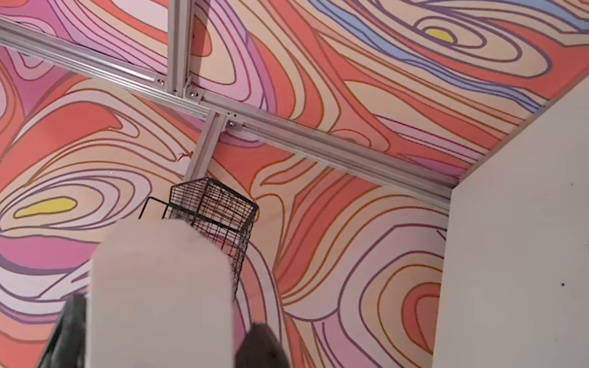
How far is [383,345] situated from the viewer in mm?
784

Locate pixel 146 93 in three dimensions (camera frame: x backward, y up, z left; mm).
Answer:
(-841, 152, 265)

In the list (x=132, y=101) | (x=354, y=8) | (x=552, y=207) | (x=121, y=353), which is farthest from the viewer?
(x=132, y=101)

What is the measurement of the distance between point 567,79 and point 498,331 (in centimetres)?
27.8

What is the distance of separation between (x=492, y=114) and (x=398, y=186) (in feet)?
0.65

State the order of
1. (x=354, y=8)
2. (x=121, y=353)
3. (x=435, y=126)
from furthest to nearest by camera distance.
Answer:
1. (x=435, y=126)
2. (x=354, y=8)
3. (x=121, y=353)

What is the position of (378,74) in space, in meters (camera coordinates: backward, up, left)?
(-0.725, 0.144, -0.106)

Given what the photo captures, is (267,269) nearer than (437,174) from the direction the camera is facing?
Yes

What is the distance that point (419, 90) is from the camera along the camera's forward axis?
734 millimetres

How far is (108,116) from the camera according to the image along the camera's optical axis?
2.684ft

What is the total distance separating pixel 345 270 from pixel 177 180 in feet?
0.94

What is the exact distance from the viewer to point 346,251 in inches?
32.56

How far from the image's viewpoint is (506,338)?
0.59 metres

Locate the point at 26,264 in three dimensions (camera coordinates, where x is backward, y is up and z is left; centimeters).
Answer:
(-68.9, -12.1, 40.6)

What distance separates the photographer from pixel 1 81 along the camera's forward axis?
79.1 cm

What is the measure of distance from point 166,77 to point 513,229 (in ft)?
1.69

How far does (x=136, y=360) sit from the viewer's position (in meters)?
0.07

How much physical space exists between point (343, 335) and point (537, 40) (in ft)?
1.41

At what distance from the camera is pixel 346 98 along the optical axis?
2.570 ft

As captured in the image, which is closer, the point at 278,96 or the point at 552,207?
the point at 552,207

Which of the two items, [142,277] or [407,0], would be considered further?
[407,0]

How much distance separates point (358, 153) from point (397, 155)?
5.9cm

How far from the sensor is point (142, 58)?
0.81 m
